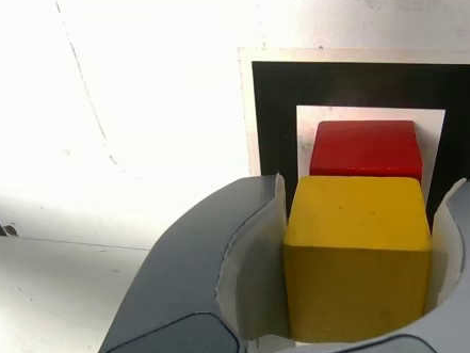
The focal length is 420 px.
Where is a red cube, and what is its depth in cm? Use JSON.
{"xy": [350, 148], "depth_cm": 15.5}
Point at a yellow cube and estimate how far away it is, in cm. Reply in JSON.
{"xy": [357, 255], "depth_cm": 10.7}
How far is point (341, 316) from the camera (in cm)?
11.7
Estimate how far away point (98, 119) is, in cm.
19.7
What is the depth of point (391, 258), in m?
0.105
